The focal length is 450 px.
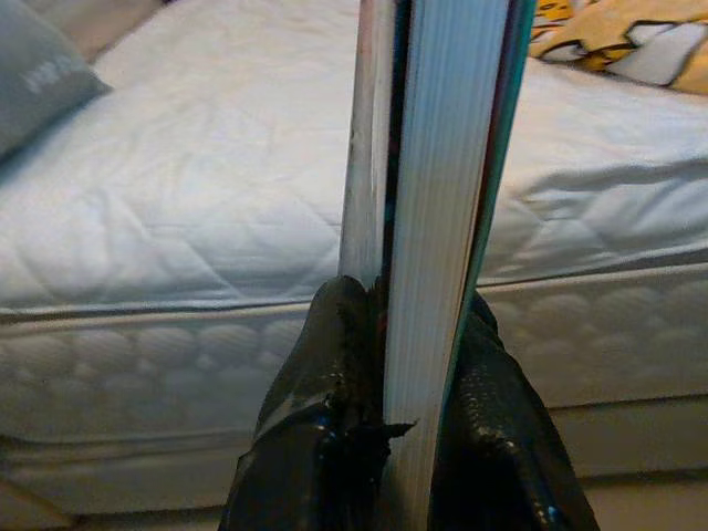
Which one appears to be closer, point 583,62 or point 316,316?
point 316,316

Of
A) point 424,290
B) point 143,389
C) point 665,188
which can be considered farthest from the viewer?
point 143,389

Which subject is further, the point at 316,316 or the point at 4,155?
the point at 4,155

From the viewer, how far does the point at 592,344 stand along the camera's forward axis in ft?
1.61

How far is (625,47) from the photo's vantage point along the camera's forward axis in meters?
0.49

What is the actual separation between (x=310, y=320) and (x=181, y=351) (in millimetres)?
443

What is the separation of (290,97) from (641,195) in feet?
1.46

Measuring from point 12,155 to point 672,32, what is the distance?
31.49 inches

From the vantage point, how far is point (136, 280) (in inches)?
17.31

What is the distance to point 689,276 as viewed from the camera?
1.430ft

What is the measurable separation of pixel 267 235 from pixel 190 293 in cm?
9.6

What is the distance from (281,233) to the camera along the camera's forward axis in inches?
17.02

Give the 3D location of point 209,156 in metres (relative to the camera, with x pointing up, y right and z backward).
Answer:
(0.125, -0.168, -0.522)

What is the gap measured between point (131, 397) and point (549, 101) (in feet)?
1.94

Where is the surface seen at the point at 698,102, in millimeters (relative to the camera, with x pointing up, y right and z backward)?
(167, 358, -462)

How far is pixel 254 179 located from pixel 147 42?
2.219 feet

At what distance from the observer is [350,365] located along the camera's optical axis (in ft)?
0.21

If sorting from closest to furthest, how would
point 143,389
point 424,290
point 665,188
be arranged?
point 424,290 → point 665,188 → point 143,389

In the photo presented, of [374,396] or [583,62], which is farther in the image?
[583,62]

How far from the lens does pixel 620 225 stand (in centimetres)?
41.6

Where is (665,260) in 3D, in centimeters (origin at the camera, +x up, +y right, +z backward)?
(0.3, 30.1, -42.9)

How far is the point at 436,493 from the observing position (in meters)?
0.06

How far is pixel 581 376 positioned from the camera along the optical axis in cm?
52.4
